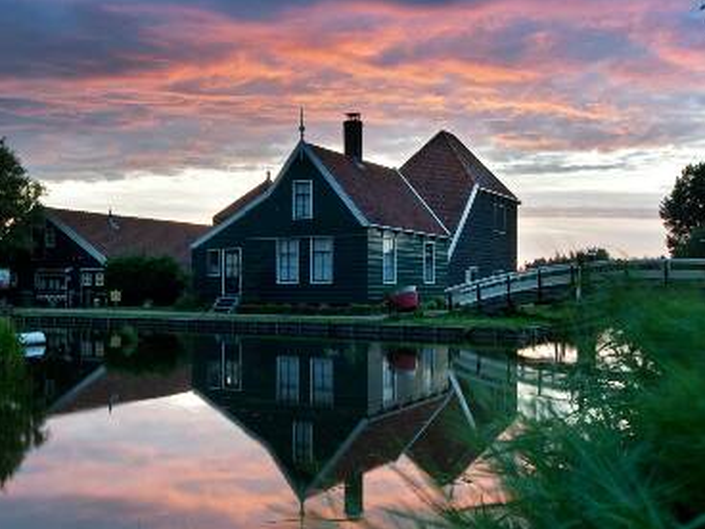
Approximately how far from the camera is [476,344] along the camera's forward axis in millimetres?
22336

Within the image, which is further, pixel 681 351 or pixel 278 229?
pixel 278 229

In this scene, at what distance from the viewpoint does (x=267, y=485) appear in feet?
23.1

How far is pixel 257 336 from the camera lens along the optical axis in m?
26.6

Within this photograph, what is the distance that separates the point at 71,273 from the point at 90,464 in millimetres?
40554

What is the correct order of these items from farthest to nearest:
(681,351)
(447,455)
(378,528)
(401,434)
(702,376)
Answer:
(401,434)
(447,455)
(681,351)
(702,376)
(378,528)

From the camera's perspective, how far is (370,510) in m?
5.62

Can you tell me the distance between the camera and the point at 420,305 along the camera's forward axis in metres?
32.3

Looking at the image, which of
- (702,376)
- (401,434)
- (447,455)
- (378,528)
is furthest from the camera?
(401,434)

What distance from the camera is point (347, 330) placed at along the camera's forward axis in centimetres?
2563

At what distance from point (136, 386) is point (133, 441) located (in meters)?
5.01

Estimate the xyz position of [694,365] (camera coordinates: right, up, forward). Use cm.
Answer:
(126, -37, 331)

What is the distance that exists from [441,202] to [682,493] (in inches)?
1433

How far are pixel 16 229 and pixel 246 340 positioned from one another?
2890 cm

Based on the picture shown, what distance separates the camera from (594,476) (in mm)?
2485

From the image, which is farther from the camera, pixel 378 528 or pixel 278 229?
pixel 278 229

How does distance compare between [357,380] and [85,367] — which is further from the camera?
[85,367]

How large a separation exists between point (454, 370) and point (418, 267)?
20425mm

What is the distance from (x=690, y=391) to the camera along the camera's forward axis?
2.79 meters

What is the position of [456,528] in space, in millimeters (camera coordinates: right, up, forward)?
(299, -758, 2531)

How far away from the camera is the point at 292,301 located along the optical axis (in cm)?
3349

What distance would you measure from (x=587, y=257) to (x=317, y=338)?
21.1 meters

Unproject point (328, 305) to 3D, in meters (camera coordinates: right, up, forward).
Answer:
(-0.90, -1.53, 32.53)
